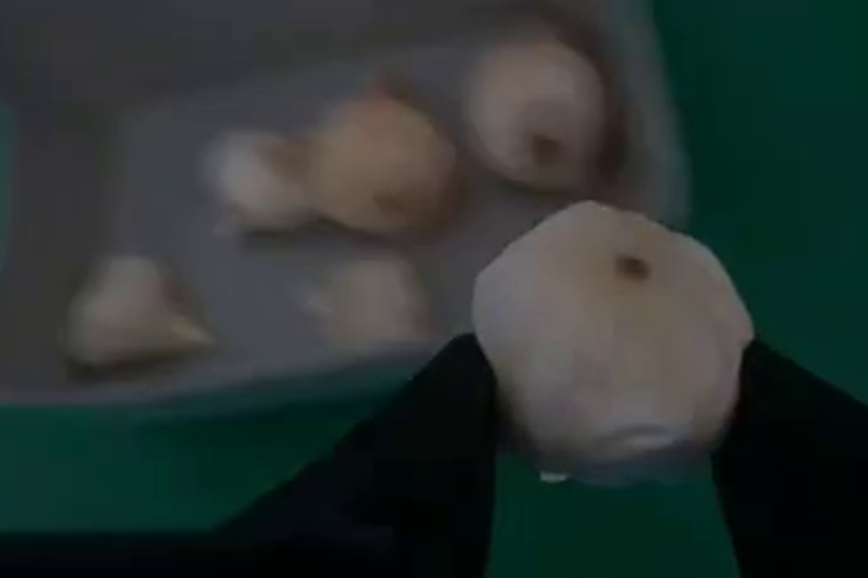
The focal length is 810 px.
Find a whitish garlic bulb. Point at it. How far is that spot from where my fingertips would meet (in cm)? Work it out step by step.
Where the fingertips would meet: at (613, 378), depth: about 11.0 cm
Whitish garlic bulb: at (128, 326), depth: about 25.7 cm
Forward = object depth - fingertip depth = 25.7 - 11.0 = 14.7 cm
Right of the fingertips: about -14.1 cm
Down from the fingertips: about 1.0 cm
Total distance = sqrt(forward^2 + right^2 + down^2) = sqrt(14.7^2 + (-14.1)^2 + 1.0^2) = 20.4 cm
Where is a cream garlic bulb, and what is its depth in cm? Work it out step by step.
Position in the image: (251, 158)
Edge pixels: (255, 133), (263, 228)
Size in pixels = sqrt((263 - 255)^2 + (228 - 133)^2) = 95 px
Physical size: about 3.2 cm
Distance from the camera = focal length * physical size / size in pixels = 810 * 3.2 / 95 = 27.3 cm
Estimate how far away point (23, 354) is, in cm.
24.1
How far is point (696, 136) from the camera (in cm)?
27.8
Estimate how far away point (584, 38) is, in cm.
28.4
